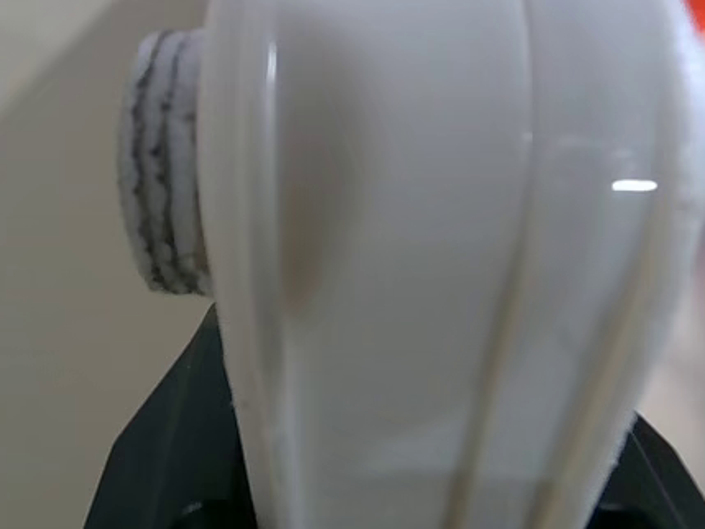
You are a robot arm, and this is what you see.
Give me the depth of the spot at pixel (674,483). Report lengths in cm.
6.5 cm

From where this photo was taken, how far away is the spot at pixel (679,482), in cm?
6.5 cm

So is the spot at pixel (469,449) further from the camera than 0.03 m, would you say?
yes

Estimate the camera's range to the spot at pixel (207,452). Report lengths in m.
0.062 m

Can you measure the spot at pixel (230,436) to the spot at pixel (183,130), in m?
0.030 m

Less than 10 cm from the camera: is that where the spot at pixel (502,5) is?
yes

